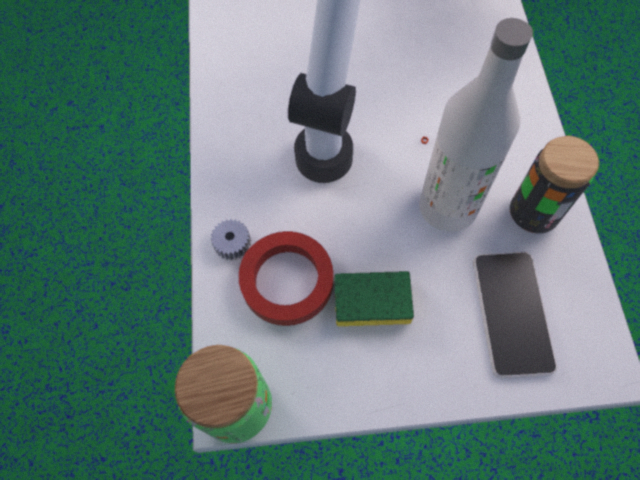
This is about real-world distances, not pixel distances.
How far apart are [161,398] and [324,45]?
3.984 feet

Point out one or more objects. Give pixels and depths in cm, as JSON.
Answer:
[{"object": "jar", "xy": [223, 394], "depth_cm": 53.6}, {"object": "sponge", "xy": [373, 298], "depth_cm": 67.1}]

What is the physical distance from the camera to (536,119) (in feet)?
2.623

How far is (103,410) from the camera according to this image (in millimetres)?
1552

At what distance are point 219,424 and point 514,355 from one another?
339 millimetres

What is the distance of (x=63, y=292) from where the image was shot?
5.556 feet

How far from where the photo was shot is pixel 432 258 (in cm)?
71.8

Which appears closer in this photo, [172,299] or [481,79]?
[481,79]

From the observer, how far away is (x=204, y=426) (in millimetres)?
527

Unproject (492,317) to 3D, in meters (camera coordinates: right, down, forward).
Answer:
(0.200, 0.090, 0.677)

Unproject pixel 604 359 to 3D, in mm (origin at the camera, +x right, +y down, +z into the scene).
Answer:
(323, 135, 662)

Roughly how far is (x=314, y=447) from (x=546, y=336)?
974mm

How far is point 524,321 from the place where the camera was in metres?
0.674

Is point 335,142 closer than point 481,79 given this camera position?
No

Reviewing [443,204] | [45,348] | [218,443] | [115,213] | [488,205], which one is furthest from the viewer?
[115,213]

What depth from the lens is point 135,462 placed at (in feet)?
4.907

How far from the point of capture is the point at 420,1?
2.935 ft

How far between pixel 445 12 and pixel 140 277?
3.874ft
